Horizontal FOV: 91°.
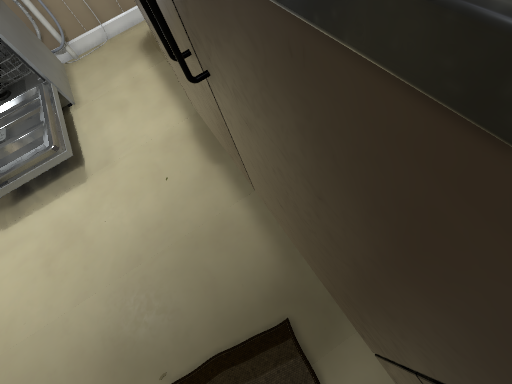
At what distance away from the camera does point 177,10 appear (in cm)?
40.9

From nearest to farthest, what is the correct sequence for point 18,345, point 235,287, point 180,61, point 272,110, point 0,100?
point 272,110, point 180,61, point 235,287, point 18,345, point 0,100

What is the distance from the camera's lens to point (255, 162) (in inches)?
22.53

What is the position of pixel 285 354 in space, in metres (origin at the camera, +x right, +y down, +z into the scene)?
(0.088, 0.487, 0.752)

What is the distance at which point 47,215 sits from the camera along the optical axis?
1212 mm

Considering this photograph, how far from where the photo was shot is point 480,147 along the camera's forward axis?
0.318 ft

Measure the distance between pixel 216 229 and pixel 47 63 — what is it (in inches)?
62.25

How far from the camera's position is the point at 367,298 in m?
0.38

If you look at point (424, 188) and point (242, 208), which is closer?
point (424, 188)

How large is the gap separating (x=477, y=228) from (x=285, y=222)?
58.5 centimetres

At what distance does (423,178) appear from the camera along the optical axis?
13.3cm

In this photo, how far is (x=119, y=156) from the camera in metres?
1.30

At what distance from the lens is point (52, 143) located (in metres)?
1.12

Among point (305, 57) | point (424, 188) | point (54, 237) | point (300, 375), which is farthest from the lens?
point (54, 237)

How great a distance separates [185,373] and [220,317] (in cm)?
18.8

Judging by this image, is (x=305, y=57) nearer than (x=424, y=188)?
No

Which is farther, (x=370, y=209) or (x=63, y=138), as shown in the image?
(x=63, y=138)

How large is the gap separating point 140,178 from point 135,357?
2.407ft

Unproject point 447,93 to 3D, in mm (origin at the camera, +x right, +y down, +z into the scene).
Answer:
(59, -30, 77)

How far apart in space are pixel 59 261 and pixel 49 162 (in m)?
0.44

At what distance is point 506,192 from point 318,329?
0.80 m

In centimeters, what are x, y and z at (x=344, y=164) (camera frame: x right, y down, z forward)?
(7.1, -2.2, 20.2)

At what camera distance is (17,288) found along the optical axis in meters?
1.05
